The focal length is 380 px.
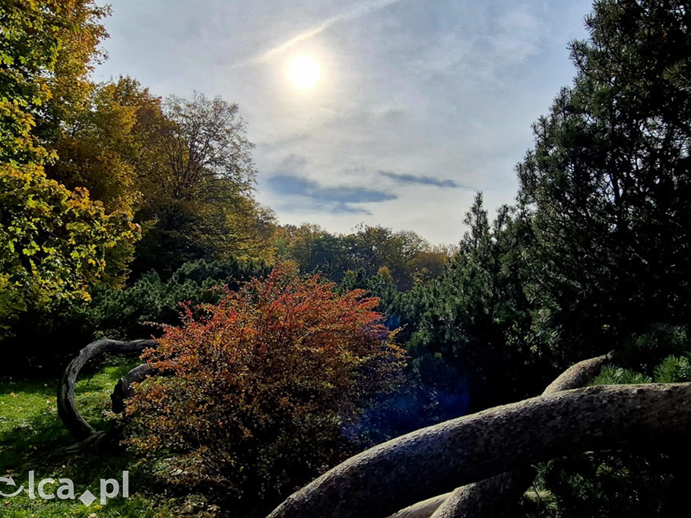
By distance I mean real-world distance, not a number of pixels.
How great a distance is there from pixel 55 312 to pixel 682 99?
37.7 feet

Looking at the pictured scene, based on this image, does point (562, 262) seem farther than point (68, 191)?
No

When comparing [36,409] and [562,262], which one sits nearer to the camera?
[562,262]

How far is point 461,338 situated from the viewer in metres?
4.94

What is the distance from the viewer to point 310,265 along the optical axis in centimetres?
4149

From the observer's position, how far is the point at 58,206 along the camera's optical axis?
6.30 m

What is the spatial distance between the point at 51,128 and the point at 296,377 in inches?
445

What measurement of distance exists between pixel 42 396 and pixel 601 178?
9.81m

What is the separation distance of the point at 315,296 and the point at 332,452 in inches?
112

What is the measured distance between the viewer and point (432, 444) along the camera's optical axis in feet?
5.72

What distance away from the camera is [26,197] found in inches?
219

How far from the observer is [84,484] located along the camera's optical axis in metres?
4.29

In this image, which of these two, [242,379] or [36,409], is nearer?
[242,379]

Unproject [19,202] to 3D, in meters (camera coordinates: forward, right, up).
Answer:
(5.51, -4.61, 0.80)

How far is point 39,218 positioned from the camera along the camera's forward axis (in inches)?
233

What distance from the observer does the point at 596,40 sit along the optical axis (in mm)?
3170

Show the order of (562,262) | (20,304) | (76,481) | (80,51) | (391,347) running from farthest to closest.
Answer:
(80,51)
(20,304)
(391,347)
(76,481)
(562,262)

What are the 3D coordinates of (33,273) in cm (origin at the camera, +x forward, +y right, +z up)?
(607, -487, -22)

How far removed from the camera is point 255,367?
4308 millimetres

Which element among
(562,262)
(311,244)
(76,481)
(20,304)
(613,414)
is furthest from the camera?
(311,244)

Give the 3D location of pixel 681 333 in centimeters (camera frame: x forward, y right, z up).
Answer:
(236, 218, -49)

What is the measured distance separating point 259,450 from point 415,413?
2.35 metres

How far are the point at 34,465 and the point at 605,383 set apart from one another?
6163 millimetres
